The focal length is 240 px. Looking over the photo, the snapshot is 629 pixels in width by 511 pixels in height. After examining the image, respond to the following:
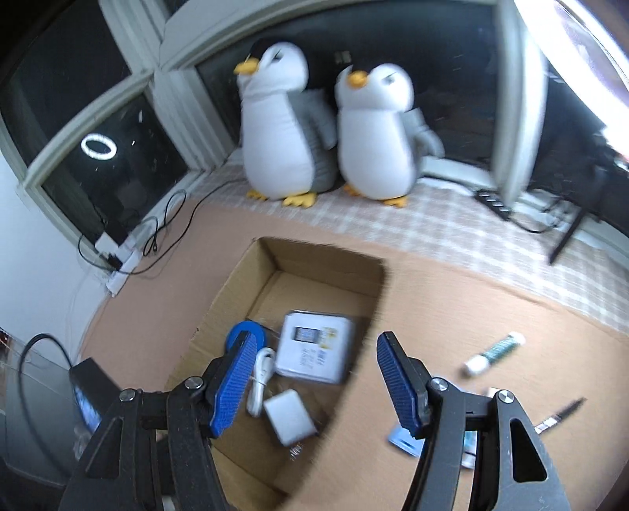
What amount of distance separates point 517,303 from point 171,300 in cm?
51.3

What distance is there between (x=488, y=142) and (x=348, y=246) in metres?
0.29

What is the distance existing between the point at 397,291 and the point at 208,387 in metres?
0.24

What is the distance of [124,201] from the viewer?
1.577 feet

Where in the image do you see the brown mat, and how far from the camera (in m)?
(451, 298), 0.244 m

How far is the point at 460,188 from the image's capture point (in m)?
0.33

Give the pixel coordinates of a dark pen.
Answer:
(562, 414)

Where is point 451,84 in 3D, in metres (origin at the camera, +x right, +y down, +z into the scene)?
(0.198, -0.275, 0.232)

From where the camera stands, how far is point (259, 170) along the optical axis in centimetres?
38.0

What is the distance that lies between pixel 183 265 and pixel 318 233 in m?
0.26

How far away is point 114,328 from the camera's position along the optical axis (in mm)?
378

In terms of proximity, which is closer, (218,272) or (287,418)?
(287,418)

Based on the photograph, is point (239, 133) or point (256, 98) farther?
point (239, 133)

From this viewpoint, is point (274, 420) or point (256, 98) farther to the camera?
point (256, 98)

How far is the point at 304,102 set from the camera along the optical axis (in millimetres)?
293

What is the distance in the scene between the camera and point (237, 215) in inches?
17.38

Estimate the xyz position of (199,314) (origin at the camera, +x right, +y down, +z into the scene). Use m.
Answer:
(-0.175, 0.063, 0.331)

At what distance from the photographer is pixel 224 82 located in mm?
415

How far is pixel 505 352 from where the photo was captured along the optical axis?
0.592 ft
